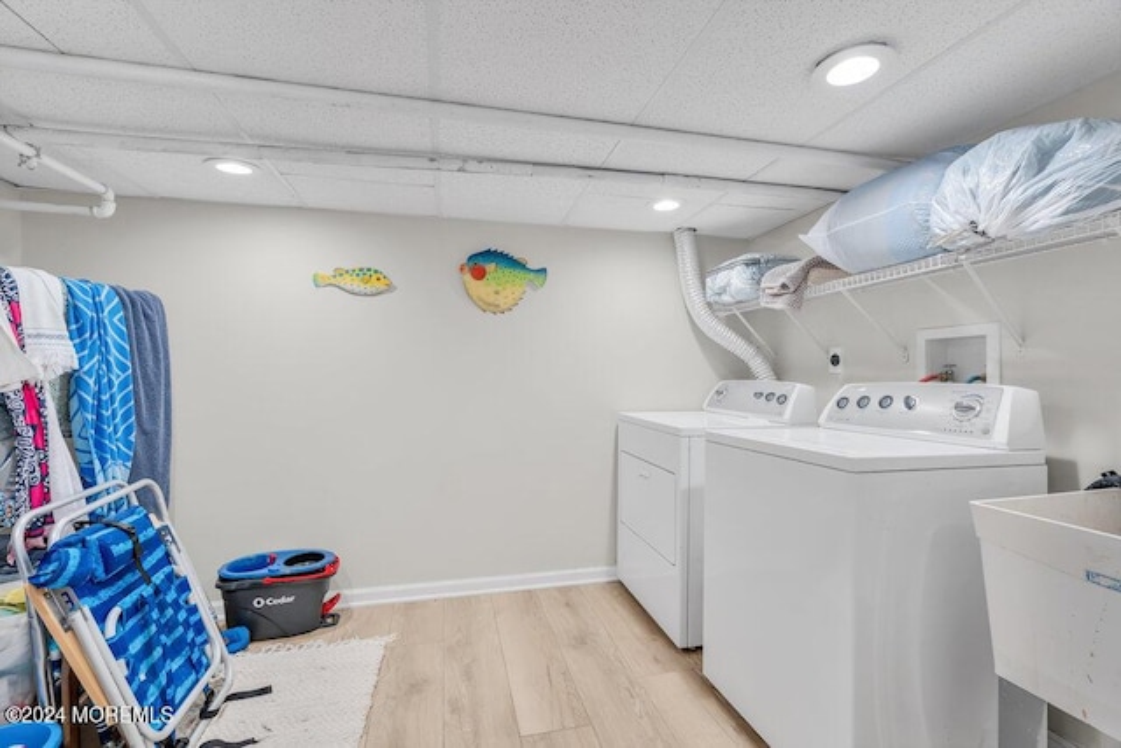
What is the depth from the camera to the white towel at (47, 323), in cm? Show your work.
Opposite edges: (30, 267), (53, 380)
Real span across the line of sight ≈ 38.4 cm
Span in the image = √((53 − 30)² + (380 − 267)²) = 115 px
Focal length ≈ 490 px
Depth = focal length × real span / span in the image = 490 × 38.4 / 115 = 163.6 cm
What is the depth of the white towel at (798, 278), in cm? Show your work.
Opposite edges: (759, 304), (826, 260)
Real span across the line of sight ≈ 34.6 cm
Span in the image = √((826 − 759)² + (304 − 260)²) = 80 px
Depth = focal length × real span / span in the image = 490 × 34.6 / 80 = 211.9 cm
